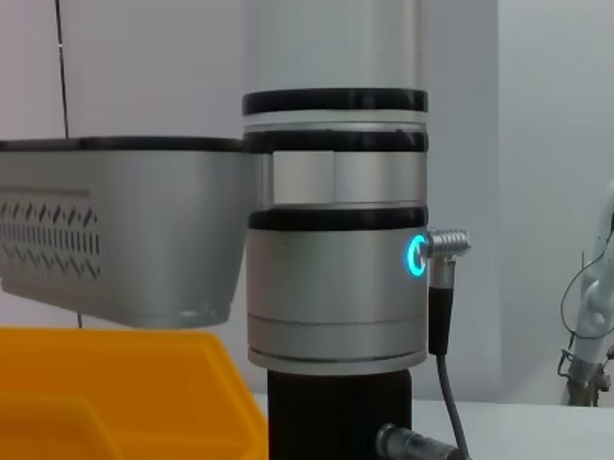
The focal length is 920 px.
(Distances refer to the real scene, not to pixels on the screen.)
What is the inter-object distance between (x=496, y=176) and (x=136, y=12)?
0.355m

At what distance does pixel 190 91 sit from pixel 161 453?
0.412 m

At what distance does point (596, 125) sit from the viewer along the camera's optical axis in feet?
7.133

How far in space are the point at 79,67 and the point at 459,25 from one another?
348 millimetres

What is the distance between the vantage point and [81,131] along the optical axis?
872 millimetres

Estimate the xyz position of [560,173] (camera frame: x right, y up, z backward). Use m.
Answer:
(0.602, 0.134, -2.210)

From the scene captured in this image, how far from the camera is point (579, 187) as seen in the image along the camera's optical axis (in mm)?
2201

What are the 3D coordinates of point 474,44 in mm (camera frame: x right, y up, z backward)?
(141, 155, -783)

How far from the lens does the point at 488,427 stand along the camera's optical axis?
2.319 ft

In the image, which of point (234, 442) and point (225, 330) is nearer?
point (234, 442)

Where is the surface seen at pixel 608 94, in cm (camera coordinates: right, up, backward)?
(69.7, 31.3, -215.9)

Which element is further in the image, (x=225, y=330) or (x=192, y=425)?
(x=225, y=330)

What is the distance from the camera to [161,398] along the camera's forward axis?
516 millimetres

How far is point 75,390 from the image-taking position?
53.1 cm

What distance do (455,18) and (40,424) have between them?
1.724 feet

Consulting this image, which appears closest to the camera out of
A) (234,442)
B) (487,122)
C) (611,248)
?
(234,442)

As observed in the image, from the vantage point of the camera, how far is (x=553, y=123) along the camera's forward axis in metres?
2.200

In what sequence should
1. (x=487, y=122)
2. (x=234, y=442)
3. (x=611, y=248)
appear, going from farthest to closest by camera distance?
(x=611, y=248), (x=487, y=122), (x=234, y=442)

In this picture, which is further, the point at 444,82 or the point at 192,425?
the point at 444,82

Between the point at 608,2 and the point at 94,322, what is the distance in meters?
1.659

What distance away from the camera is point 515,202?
2.248 meters

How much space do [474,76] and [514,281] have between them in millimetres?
1553

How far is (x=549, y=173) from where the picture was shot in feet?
7.272
